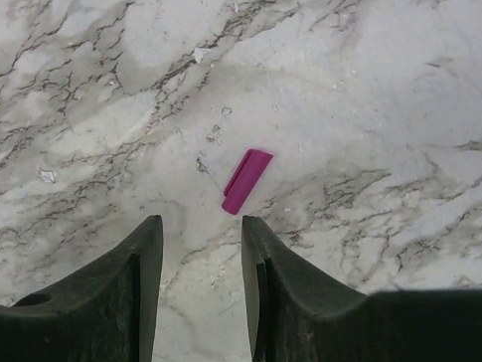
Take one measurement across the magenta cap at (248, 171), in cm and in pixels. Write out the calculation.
Physical size ≈ 4.1 cm
Edge pixels: (225, 210), (261, 151)
Apparent size = √((261 - 225)² + (210 - 151)²) = 69 px
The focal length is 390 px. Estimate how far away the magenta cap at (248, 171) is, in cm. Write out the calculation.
Depth = focal length · physical size / apparent size = 390 · 4.1 / 69 = 23.2 cm
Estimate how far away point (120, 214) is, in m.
0.246
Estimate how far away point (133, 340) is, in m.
0.092
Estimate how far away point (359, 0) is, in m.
0.218
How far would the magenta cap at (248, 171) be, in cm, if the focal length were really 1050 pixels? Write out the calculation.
Depth = focal length · physical size / apparent size = 1050 · 4.1 / 69 = 62.4 cm
